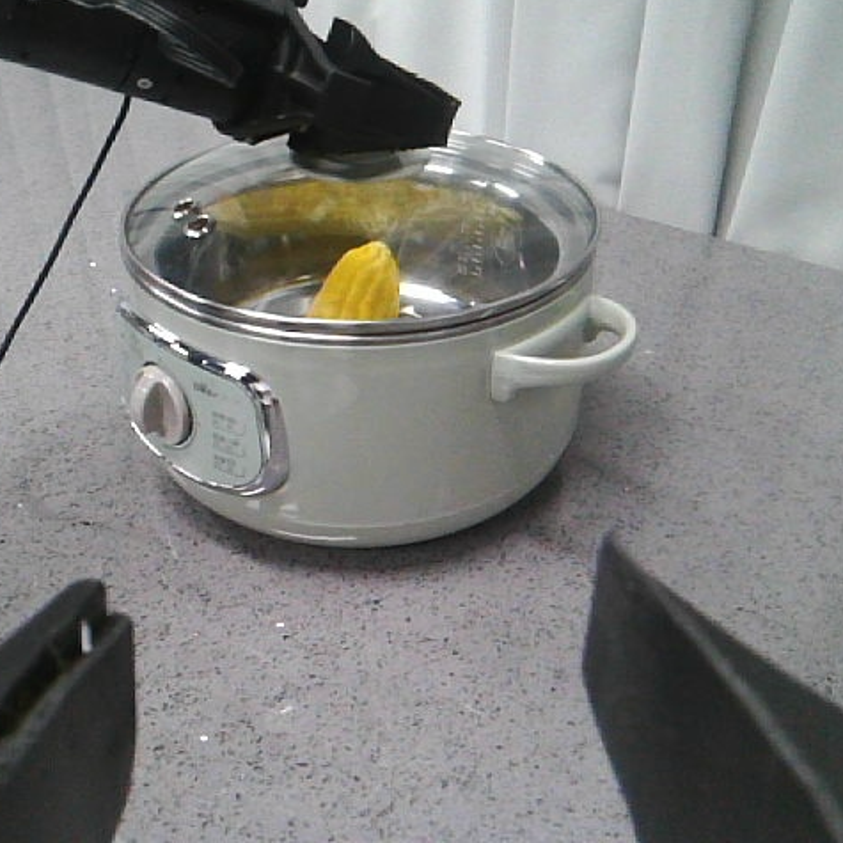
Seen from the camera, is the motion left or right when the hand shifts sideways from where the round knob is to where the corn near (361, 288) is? Right.
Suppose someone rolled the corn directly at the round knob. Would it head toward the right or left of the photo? Left.
